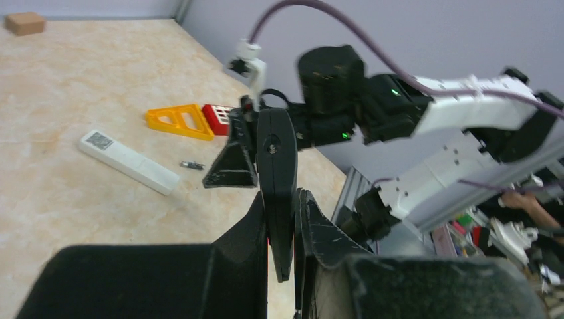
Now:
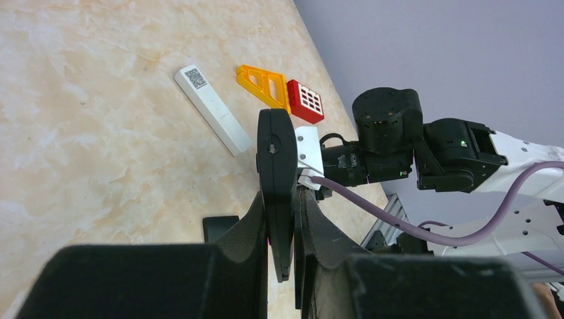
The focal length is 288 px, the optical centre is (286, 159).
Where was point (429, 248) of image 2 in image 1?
[384, 202]
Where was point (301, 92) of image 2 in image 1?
[217, 112]
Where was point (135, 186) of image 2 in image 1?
hidden
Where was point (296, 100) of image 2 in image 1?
[215, 121]
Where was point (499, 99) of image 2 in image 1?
[396, 49]
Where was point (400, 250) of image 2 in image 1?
[360, 215]
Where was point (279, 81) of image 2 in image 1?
[192, 111]
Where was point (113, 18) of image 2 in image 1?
out of view
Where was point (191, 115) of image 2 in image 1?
[109, 175]
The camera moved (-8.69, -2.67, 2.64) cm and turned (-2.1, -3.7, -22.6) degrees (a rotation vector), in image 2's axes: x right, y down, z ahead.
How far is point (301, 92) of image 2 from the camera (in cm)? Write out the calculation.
In image 1: (217, 112)
Lens distortion: small
Without the rotation = (217, 112) rotated by (2.1, 3.7, 22.6) degrees = (261, 83)
Disparity in x = 261 - 301 = -40 px
Pixels from centre = 261 - 286 = -25 px
Depth = (focal length × move right - pixels from centre × move ahead) / disparity = (288 × (-8.69) - (-25) × 2.64) / (-40) = (-2502.72 - (-66)) / (-40) = -2436.72 / (-40) = 60.9 cm
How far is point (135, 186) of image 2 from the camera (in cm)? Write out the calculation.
In image 1: hidden, so can't triangulate
Depth by eye ≈ 32.4 cm
